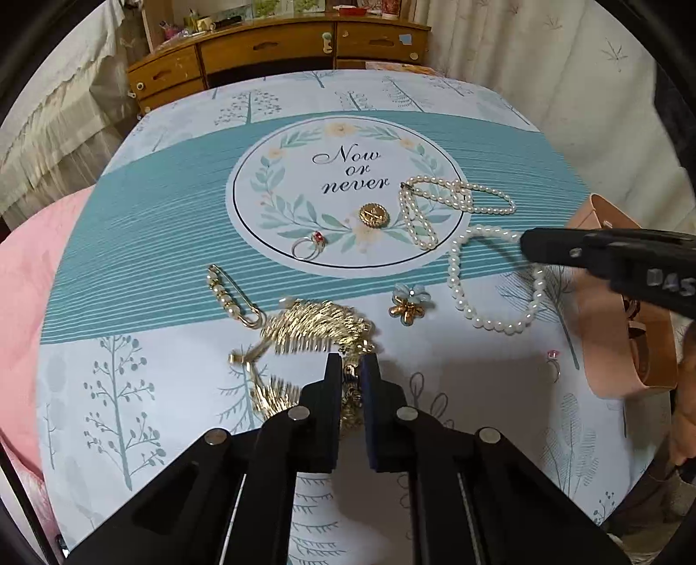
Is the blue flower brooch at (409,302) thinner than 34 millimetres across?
yes
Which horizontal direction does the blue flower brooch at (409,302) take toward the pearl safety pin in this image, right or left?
left
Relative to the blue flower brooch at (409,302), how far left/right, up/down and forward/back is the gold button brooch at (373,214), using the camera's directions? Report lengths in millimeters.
18 millimetres to the left; 59 millimetres up; 25 millimetres forward
